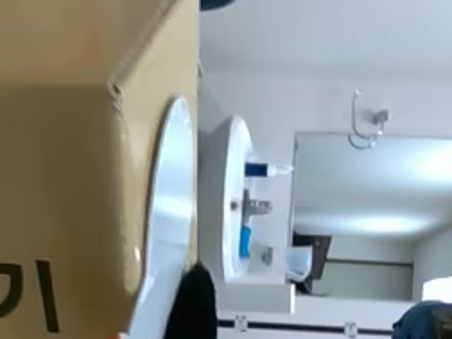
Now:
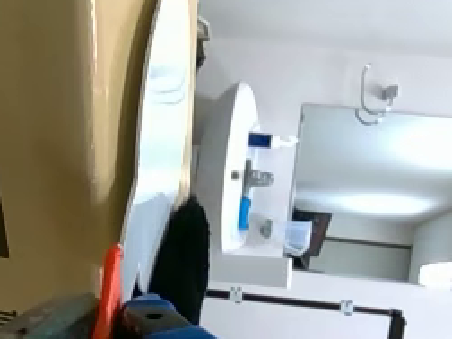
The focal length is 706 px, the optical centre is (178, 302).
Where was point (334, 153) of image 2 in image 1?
[330, 177]
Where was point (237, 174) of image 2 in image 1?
[236, 205]
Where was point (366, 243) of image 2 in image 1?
[368, 262]
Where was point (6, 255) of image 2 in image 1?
[57, 330]
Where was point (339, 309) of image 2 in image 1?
[344, 332]
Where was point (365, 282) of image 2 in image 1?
[368, 303]
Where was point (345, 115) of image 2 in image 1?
[338, 141]
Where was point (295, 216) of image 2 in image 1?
[295, 241]
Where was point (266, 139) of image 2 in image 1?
[262, 168]
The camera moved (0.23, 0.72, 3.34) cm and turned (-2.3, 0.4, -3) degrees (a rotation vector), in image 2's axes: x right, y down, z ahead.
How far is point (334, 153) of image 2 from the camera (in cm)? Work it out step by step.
In image 1: (330, 177)
Lens distortion: small
With the camera's turn undone = (330, 177) rotated by (2.3, -0.4, 3) degrees = (333, 156)
Parallax in y = 156 - 153 = 3 px, too small to triangulate
Depth ≈ 281.6 cm
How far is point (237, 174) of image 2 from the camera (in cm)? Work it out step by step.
In image 1: (236, 205)
Lens distortion: small
With the camera's turn undone = (236, 205) rotated by (2.3, -0.4, 3) degrees = (237, 179)
Parallax in y = 179 - 174 = 5 px, too small to triangulate
Depth ≈ 247.6 cm
